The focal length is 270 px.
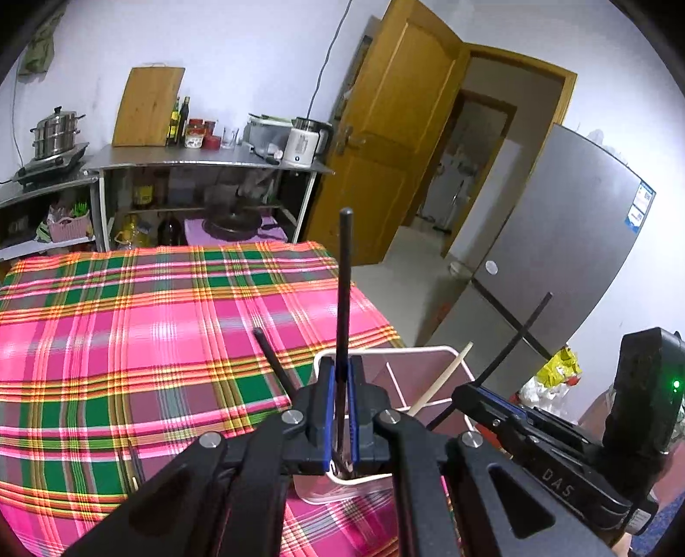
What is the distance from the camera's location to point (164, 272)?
378mm

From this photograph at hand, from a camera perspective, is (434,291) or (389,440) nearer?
(389,440)

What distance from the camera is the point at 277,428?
0.07 m

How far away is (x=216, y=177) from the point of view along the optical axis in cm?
127.0

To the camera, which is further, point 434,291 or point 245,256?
point 434,291

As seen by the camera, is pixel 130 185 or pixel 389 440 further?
pixel 130 185

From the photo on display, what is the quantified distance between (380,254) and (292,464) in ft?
7.01

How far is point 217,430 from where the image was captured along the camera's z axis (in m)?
0.22

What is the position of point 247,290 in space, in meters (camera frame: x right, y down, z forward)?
(-0.157, 0.019, 0.422)

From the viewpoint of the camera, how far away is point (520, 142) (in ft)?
6.47

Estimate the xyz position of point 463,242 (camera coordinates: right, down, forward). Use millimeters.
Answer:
(1335, -413, 2721)

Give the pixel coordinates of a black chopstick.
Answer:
[343, 301]

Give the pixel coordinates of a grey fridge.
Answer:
[573, 240]

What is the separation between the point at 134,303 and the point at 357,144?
1.36 meters

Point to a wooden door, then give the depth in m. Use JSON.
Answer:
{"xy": [386, 140], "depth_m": 1.448}

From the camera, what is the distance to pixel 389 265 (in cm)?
226.2

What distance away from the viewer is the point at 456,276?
8.529ft

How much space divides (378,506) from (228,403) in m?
0.20

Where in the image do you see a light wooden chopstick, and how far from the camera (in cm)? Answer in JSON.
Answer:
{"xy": [445, 374], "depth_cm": 18.1}

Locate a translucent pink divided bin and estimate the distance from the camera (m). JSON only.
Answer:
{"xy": [430, 351], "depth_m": 0.233}

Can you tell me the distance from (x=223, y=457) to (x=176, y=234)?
1.53 meters

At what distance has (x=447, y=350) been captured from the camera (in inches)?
9.48
